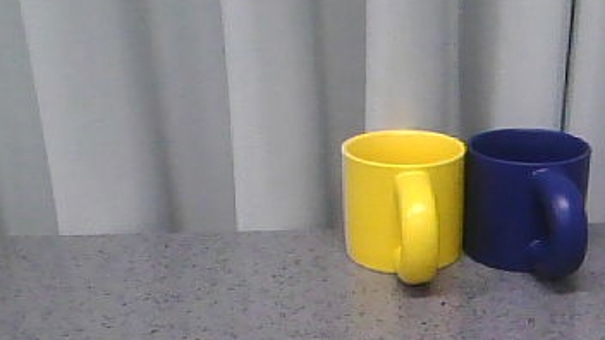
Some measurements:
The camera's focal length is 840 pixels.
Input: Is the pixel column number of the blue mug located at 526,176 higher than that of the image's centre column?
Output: yes
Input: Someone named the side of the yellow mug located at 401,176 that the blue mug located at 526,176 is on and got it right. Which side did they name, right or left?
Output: right
